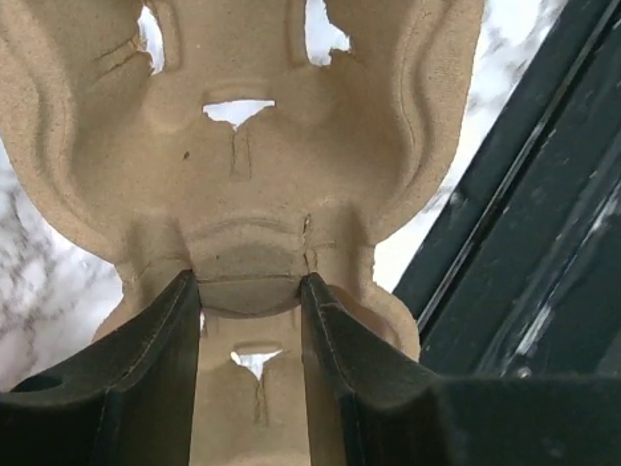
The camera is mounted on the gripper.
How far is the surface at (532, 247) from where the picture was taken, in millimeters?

It's 352 mm away.

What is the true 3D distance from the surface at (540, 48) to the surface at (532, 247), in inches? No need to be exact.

Straight line: 5 in.

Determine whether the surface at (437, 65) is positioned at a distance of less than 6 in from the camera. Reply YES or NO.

YES.

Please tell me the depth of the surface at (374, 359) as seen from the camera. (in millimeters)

86 mm from the camera.

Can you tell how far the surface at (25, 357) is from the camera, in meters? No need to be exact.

Its depth is about 0.29 m.

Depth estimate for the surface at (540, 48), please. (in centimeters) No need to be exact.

Approximately 33 cm.

